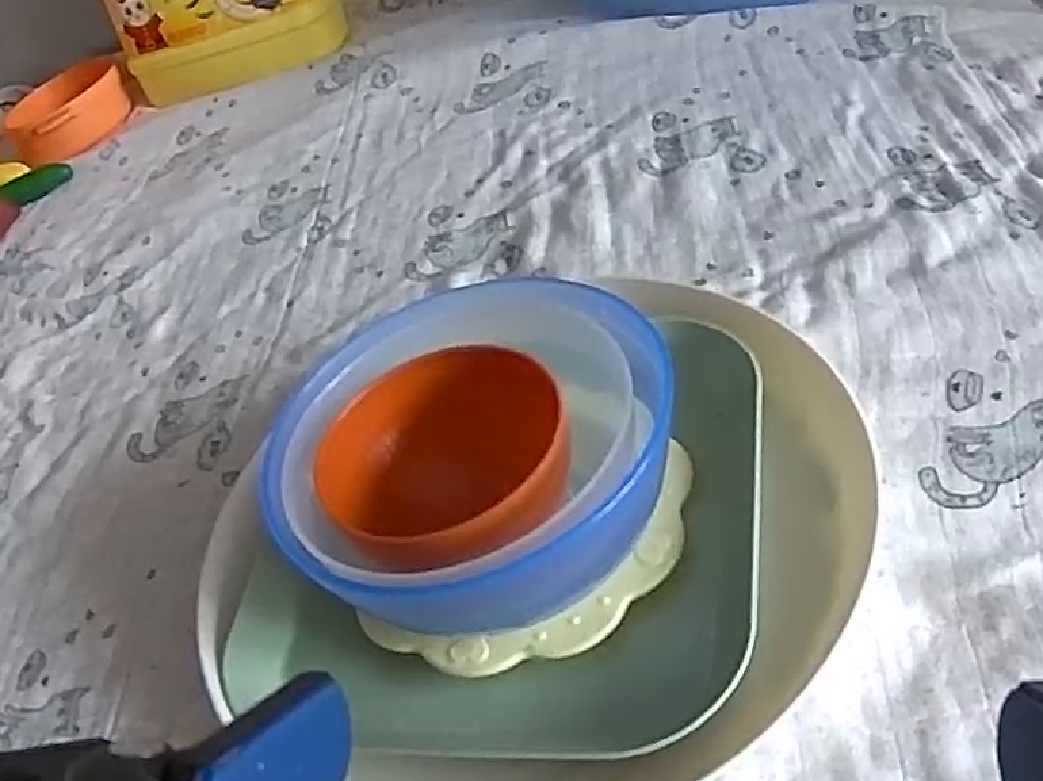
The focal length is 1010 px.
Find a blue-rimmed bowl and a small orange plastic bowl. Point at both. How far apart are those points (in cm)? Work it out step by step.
Blue-rimmed bowl: pixel (509, 593), depth ≈ 21.4 cm
Small orange plastic bowl: pixel (438, 479), depth ≈ 25.0 cm
Difference across the image ≈ 3.3 cm
Depth difference = 25.0 - 21.4 = 3.6 cm
Total distance = sqrt(difference across the image^2 + depth difference^2) = sqrt(3.3^2 + 3.6^2) = 4.9 cm
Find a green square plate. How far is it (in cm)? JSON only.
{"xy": [634, 676], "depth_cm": 22.5}
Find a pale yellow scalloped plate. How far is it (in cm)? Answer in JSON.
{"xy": [560, 635], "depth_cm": 23.4}
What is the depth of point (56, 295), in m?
0.430
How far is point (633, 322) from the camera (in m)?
0.250
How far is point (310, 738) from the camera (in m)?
0.116
